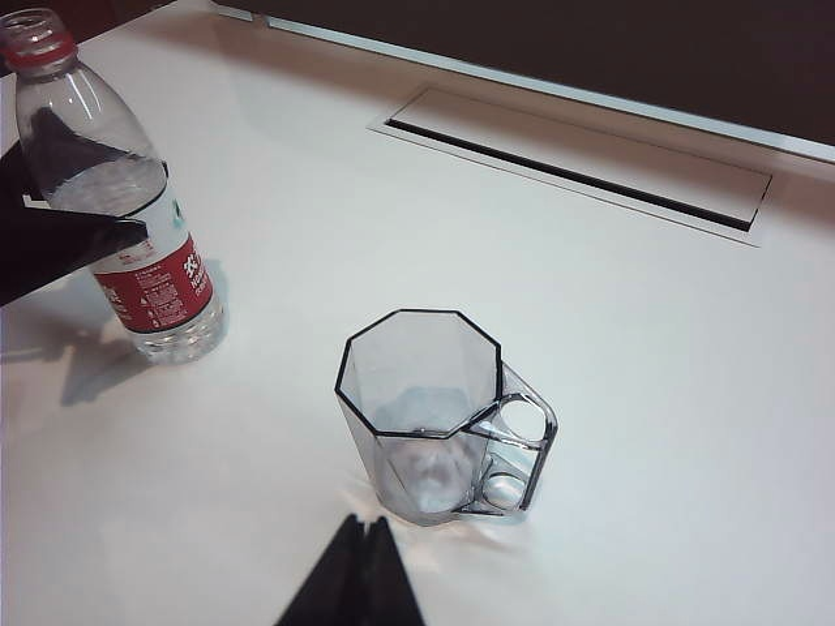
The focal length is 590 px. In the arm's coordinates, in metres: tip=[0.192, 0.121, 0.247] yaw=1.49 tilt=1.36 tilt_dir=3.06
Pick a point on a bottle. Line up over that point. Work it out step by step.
Bottle: pixel (94, 162)
Spot straight below the gripper: below the picture
Gap right in the picture ≈ -0.168 m
Gap up in the picture ≈ 0.232 m
Picture right, in the arm's axes = (cos(yaw), sin(yaw)) = (cos(1.49), sin(1.49)) = (0.081, 0.997)
Picture up, in the arm's axes = (-sin(yaw), cos(yaw)) = (-0.997, 0.081)
Move = gap right · picture right + gap up · picture up = -0.168 · (0.081, 0.997) + 0.232 · (-0.997, 0.081) = (-0.245, -0.149) m
New position = tip + move = (0.192, 0.121) + (-0.245, -0.149) = (-0.053, -0.028) m
Length of the move = √((-0.245)² + (-0.149)²) = 0.287 m
Lined up to begin with (within 0.02 m)? 0.287 ≥ 0.02, so no
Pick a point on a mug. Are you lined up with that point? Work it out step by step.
Mug: pixel (427, 391)
Spot straight below the gripper: below the picture
Gap right in the picture ≈ 0.005 m
Gap up in the picture ≈ 0.170 m
Picture right, in the arm's axes = (cos(yaw), sin(yaw)) = (cos(1.49), sin(1.49)) = (0.081, 0.997)
Picture up, in the arm's axes = (-sin(yaw), cos(yaw)) = (-0.997, 0.081)
Move = gap right · picture right + gap up · picture up = 0.005 · (0.081, 0.997) + 0.170 · (-0.997, 0.081) = (-0.169, 0.019) m
New position = tip + move = (0.192, 0.121) + (-0.169, 0.019) = (0.023, 0.140) m
Length of the move = √((-0.169)² + 0.019²) = 0.170 m
Lined up (within 0.02 m)? 0.170 ≥ 0.02, so no
